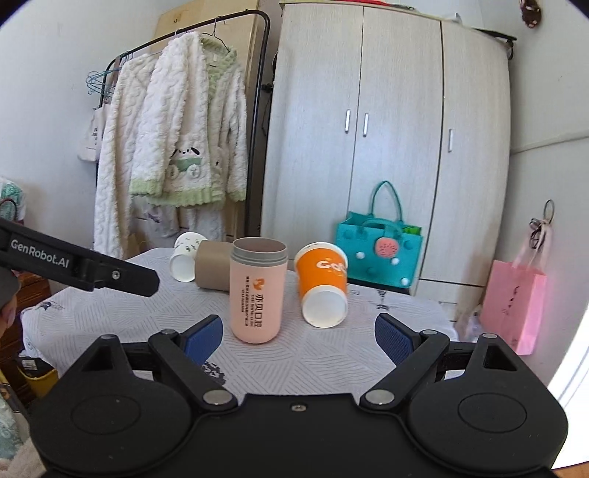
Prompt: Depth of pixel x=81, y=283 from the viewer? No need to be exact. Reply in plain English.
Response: 4 inches.

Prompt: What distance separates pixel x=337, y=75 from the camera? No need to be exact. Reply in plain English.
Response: Depth: 36 inches.

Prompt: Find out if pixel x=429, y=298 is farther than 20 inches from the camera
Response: yes

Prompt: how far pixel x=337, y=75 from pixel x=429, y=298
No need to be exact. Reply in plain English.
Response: 40 inches or so.

